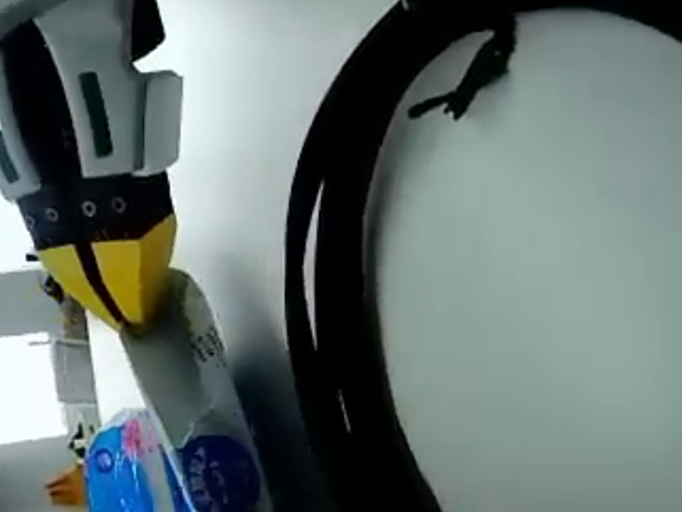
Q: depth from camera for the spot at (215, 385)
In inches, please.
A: 5.7 inches
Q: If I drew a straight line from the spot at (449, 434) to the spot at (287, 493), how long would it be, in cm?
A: 9.0 centimetres
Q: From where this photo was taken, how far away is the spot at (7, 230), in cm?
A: 233.9 centimetres
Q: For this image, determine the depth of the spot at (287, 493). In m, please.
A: 0.159 metres
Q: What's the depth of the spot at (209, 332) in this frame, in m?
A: 0.160 metres
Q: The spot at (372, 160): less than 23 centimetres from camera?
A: yes
